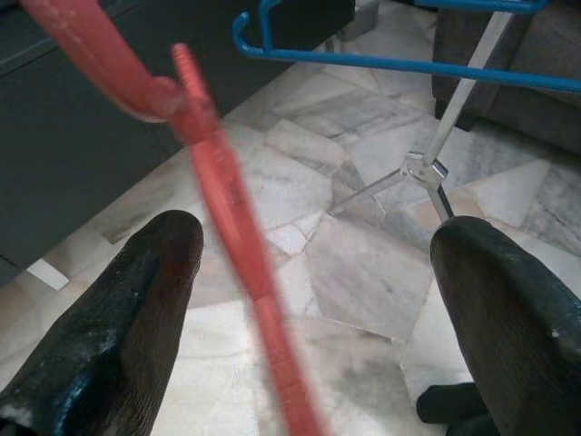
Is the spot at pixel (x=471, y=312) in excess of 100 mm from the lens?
No.
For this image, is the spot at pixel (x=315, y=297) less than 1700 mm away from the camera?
Yes.
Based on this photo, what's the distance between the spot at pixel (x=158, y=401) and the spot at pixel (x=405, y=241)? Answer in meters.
0.888 m.
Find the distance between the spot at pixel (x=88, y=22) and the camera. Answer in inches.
2.6 in.
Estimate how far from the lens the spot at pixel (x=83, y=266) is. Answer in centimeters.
92.8 cm.
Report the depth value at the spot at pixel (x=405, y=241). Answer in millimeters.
905 mm.
